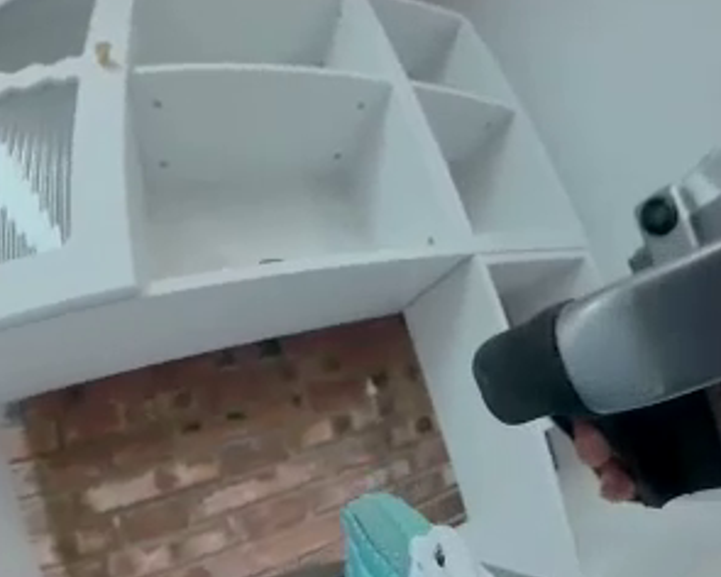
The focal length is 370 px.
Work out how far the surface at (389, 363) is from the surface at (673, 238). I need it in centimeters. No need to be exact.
65cm
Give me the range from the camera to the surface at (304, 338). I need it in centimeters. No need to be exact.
70cm
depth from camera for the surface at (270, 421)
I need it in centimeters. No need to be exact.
61cm
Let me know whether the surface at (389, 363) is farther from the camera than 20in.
yes
